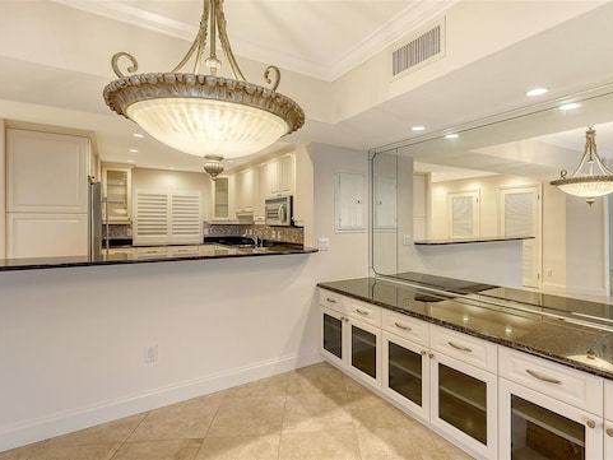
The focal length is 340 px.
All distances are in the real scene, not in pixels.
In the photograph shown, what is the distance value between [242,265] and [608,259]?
8.69 feet

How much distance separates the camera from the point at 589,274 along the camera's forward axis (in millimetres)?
1893

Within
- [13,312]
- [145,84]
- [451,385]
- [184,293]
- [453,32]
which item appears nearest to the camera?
[145,84]

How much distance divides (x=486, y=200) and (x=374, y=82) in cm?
119

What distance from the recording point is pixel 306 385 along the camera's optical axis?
2.93m

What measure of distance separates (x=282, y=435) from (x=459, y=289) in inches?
65.2

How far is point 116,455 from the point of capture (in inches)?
86.2

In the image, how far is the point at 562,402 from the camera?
141 centimetres

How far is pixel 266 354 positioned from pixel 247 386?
31 centimetres

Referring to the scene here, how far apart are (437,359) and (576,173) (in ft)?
4.58

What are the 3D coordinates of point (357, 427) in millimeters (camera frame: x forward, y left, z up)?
(2293, -360, -1358)

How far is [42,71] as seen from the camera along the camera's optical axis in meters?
1.92

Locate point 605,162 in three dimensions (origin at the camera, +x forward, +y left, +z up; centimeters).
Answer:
(171, -167, 38)

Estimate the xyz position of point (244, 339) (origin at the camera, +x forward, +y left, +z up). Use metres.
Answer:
(3.07, 0.54, -0.97)

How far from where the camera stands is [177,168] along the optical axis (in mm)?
6178

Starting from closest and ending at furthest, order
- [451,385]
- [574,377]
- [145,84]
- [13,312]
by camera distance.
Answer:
[145,84] < [574,377] < [451,385] < [13,312]

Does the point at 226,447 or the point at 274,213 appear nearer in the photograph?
the point at 226,447

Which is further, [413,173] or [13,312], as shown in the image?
[413,173]

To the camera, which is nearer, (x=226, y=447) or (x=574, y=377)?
(x=574, y=377)

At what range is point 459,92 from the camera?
190 centimetres

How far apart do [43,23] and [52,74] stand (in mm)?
236

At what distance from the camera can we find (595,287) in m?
1.87

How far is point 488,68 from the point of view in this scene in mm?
1591
